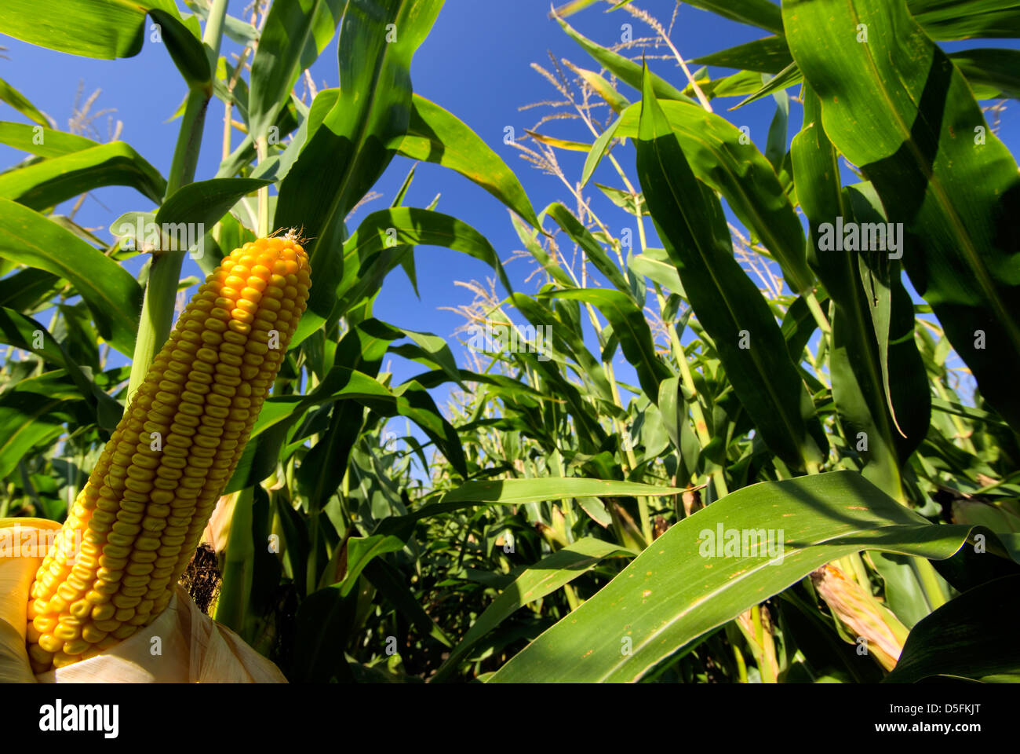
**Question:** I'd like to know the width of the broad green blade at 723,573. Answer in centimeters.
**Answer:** 7.4 cm.

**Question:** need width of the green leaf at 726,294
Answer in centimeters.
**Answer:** 6.5 cm.

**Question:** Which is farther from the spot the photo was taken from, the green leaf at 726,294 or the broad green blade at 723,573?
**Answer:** The green leaf.

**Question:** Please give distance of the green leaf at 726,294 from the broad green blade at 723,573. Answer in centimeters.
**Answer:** 32.0 cm.

